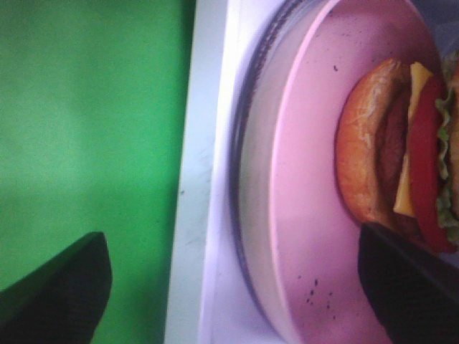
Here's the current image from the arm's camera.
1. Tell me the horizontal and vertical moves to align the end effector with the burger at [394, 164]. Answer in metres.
Right 0.085 meters, then up 0.004 meters
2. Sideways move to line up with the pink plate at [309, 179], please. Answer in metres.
Right 0.044 meters
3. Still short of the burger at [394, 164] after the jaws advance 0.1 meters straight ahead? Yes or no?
No
